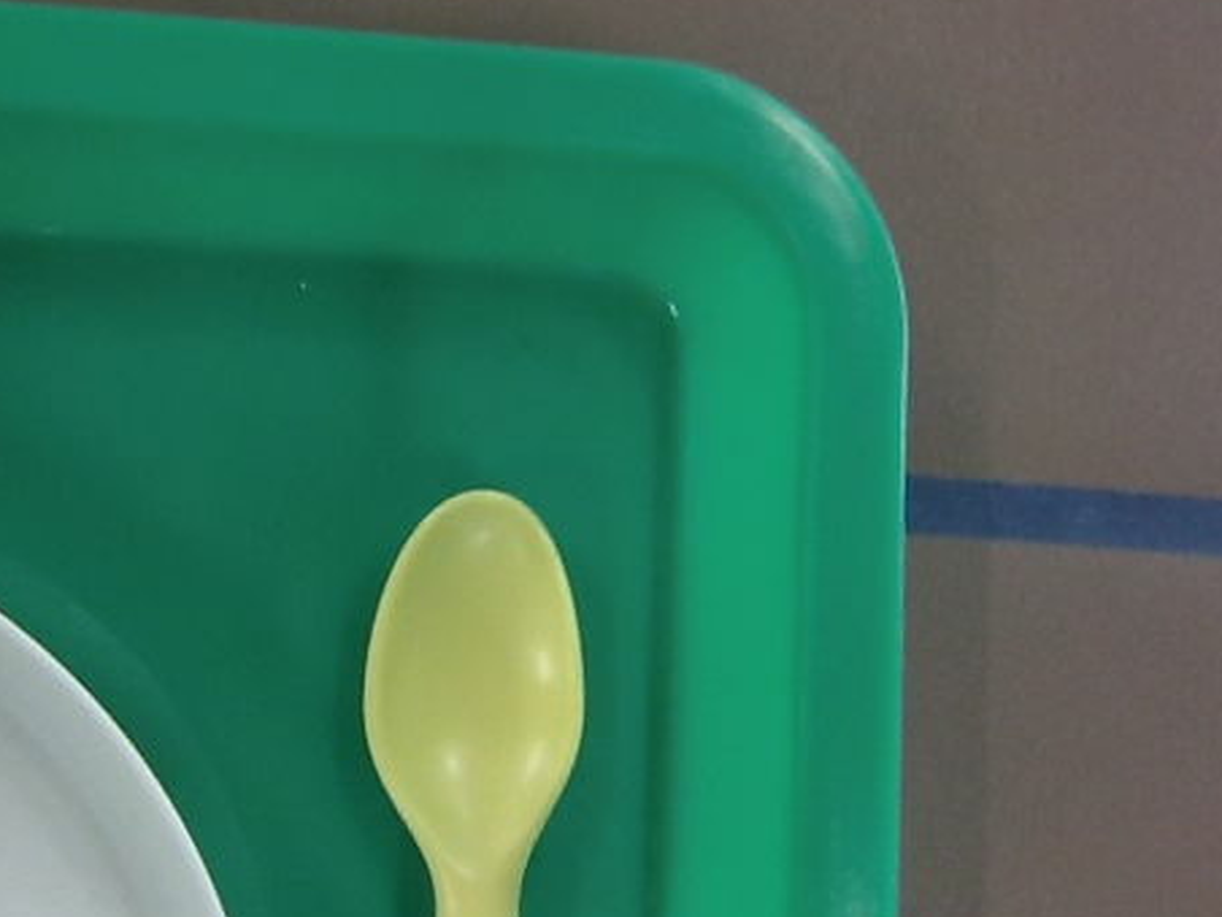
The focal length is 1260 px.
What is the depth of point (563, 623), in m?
0.19
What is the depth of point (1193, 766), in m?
0.21
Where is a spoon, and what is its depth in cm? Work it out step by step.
Location: (474, 734)
Opposite edges: (385, 787), (563, 787)
Apparent size = 563 − 385 = 178 px
Actual size ≈ 2.6 cm
Distance from the camera = focal length × actual size ÷ apparent size = 1260 × 2.6 ÷ 178 = 18.4 cm
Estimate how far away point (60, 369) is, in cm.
19.1
